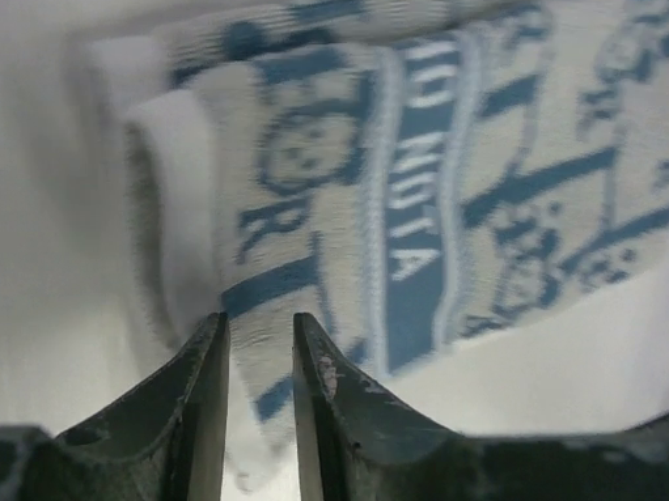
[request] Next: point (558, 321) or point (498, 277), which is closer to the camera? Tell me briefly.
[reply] Point (498, 277).
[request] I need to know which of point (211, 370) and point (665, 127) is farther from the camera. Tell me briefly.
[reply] Farther: point (665, 127)
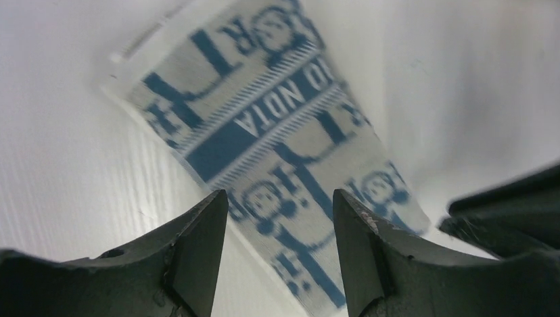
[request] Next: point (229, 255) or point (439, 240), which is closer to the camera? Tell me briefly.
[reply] Point (229, 255).
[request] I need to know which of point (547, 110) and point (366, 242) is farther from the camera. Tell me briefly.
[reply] Farther: point (547, 110)
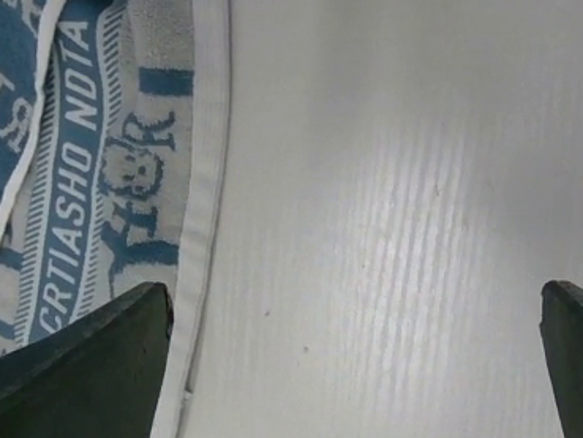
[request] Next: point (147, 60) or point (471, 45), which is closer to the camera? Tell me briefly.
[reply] Point (471, 45).
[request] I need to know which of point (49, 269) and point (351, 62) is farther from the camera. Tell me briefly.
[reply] Farther: point (49, 269)
